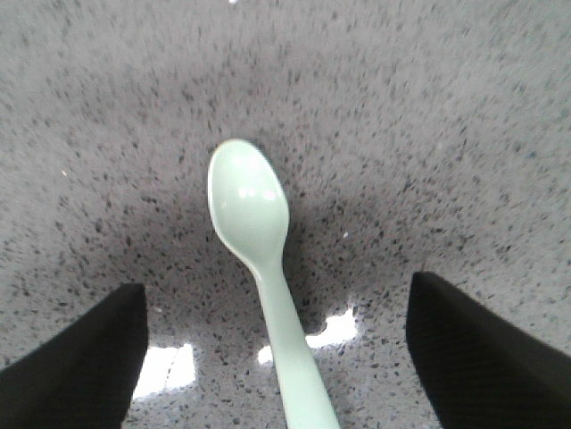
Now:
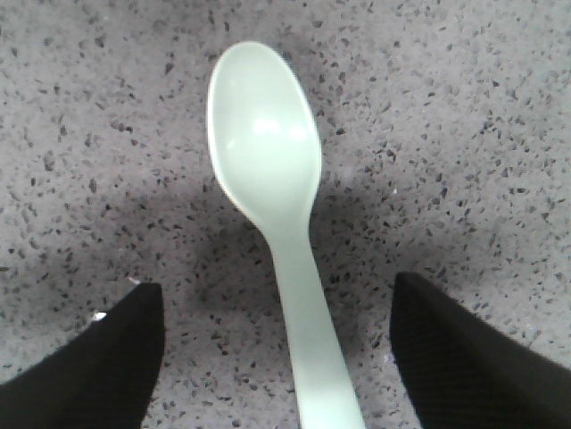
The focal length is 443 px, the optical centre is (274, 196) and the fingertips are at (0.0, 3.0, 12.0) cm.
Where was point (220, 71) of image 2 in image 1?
[216, 159]
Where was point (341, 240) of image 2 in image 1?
[308, 273]
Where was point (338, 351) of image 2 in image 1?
[310, 356]
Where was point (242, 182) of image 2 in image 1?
[233, 233]
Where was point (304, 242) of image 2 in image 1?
[279, 273]
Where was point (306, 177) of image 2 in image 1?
[278, 228]
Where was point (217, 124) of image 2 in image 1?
[214, 194]
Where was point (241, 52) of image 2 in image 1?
[229, 147]
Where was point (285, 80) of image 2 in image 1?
[260, 163]
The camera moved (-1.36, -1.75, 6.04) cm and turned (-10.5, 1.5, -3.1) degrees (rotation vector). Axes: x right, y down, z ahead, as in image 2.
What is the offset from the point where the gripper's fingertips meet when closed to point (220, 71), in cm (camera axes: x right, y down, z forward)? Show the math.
Same point in image 1: (216, 159)
Lens distortion: small, but there's too little parallax to triangulate reliably
Depth ~ 13.6 cm
Right of the camera = (x - centre x) * depth / focal length = (220 - 274) * 13.6 / 443 = -1.7 cm
Down from the camera = (y - centre y) * depth / focal length = (71 - 196) * 13.6 / 443 = -3.8 cm
From the fingertips = (right, down, depth) - fingertips = (-1.7, -3.8, 13.6) - (0.0, 3.0, 12.0) = (-1.7, -6.8, 1.6) cm
If I closed now, would that point be between the fingertips? no
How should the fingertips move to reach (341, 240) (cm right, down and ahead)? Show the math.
Same point in image 1: (308, 273)
Lens distortion: small
With the camera's turn undone = (308, 273) rotated by (10.5, -1.5, 3.1) degrees = (294, 192)
Disparity in y = 192 - 240 = -48 px
Pixels from centre = 192 - 196 = -4 px
Depth = (focal length * move down - pixels from centre * move ahead) / disparity = (443 * (-1.75) - (-4) * 6.04) / (-48) = (-775.25 - (-24.16)) / (-48) = -751.09 / (-48) = 15.6 cm
Right of the camera = (x - centre x) * depth / focal length = (341 - 274) * 15.6 / 443 = 2.4 cm
Down from the camera = (y - centre y) * depth / focal length = (240 - 196) * 15.6 / 443 = 1.5 cm
From the fingertips = (right, down, depth) - fingertips = (2.4, 1.5, 15.6) - (0.0, 3.0, 12.0) = (2.4, -1.5, 3.6) cm
If I closed now, would that point be between the fingertips? no
